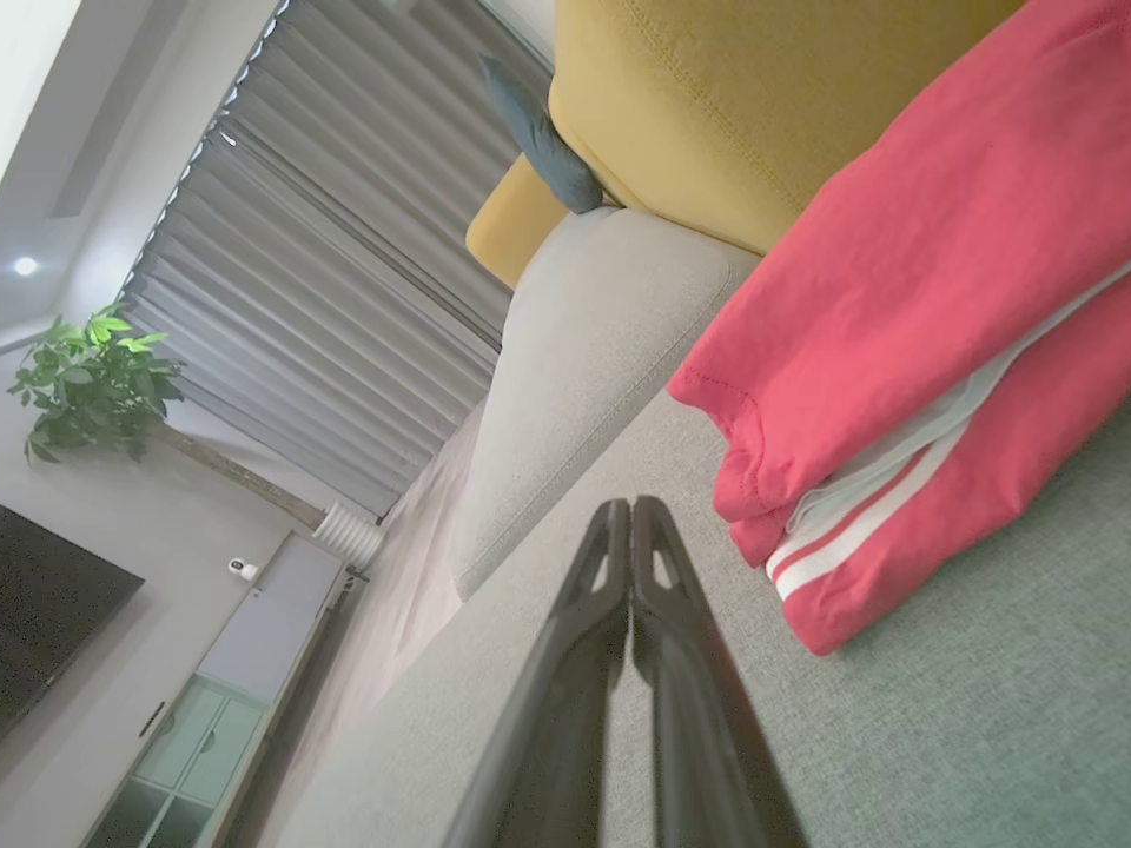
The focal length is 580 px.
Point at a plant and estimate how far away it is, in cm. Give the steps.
Location: (93, 378)
Endpoints: (93, 315), (97, 447)
Span in pixels = √((97 - 93)² + (447 - 315)²) = 132 px
Physical span ≈ 67.1 cm
Depth = focal length × physical span / span in pixels = 580 × 67.1 / 132 = 294.8 cm
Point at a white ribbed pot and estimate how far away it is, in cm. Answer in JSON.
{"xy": [350, 534], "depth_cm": 343.2}
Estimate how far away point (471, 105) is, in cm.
320.7
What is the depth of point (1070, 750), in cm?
12.8
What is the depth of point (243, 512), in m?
3.299
